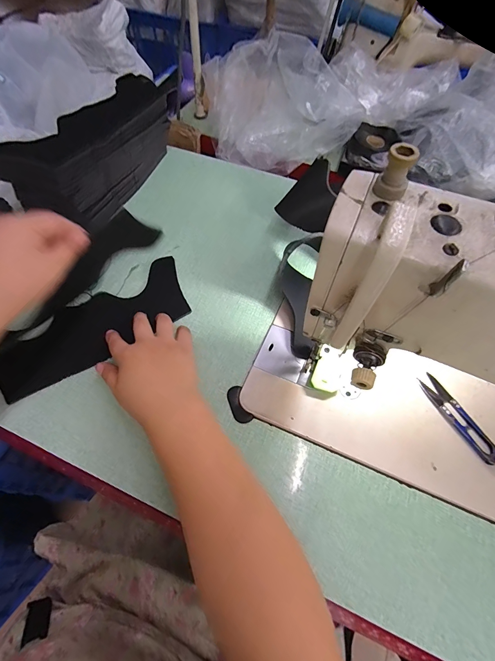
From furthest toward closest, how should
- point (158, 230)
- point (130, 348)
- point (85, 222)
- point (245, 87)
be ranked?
point (245, 87)
point (85, 222)
point (158, 230)
point (130, 348)

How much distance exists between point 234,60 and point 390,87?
0.315m

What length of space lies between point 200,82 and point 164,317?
59.3cm

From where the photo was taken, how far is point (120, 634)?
35.3 centimetres

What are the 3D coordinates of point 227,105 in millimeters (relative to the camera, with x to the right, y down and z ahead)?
(-38, -432, 613)

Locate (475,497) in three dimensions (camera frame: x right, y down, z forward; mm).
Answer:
(220, 161, 308)

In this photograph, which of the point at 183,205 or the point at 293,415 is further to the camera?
the point at 183,205

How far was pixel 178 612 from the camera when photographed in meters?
0.387

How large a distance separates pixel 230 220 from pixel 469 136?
0.402 meters

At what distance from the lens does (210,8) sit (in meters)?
1.596

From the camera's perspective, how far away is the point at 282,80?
63.3cm

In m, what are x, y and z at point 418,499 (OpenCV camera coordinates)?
(0.166, 0.164, 0.311)

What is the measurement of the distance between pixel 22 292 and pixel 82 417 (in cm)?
14.3

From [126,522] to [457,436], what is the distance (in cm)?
45.0

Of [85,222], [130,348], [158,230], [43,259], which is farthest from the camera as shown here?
[85,222]

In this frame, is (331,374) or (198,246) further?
(198,246)

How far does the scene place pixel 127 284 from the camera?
1.443 feet

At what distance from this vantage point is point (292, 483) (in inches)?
12.47

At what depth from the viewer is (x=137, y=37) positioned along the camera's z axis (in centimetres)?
163.1

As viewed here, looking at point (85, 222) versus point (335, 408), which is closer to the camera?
point (335, 408)

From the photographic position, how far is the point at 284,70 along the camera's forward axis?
2.084ft

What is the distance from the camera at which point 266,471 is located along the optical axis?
323 mm

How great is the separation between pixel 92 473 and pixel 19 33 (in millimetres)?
703
